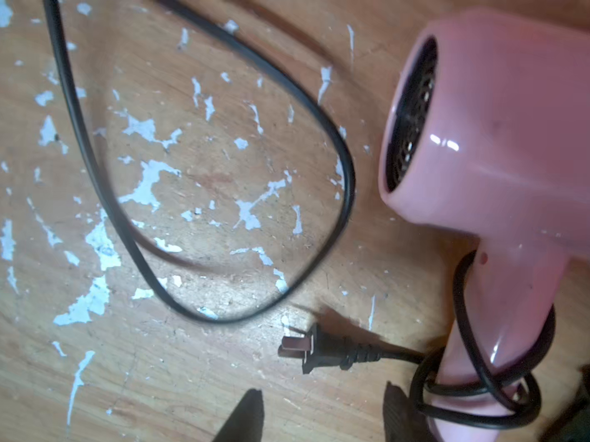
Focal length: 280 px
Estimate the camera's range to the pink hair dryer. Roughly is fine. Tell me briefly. 3 in or so.
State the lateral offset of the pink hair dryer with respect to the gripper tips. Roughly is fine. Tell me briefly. Just about 3 in to the right.
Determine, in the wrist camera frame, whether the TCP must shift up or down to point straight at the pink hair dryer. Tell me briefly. Up from the camera's view.
